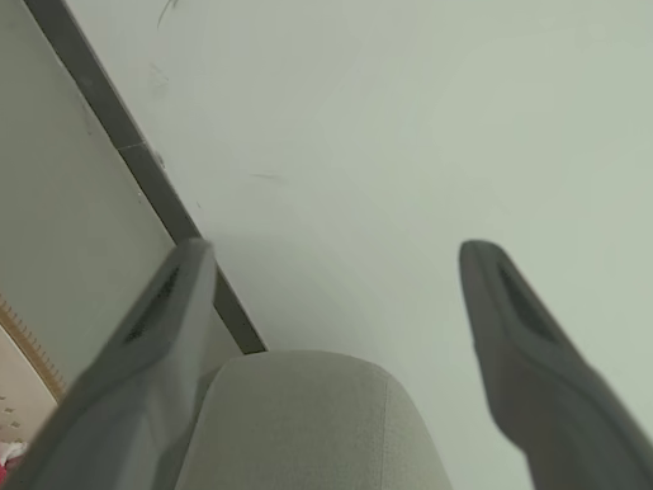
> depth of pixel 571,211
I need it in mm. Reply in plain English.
It's about 843 mm away.
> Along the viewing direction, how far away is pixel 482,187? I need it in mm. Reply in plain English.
About 839 mm from the camera.
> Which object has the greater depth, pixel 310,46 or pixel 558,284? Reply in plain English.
Pixel 558,284 is the more distant one.
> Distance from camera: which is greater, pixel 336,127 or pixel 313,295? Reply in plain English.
It's pixel 313,295.
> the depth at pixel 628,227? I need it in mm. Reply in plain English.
Somewhere near 844 mm.
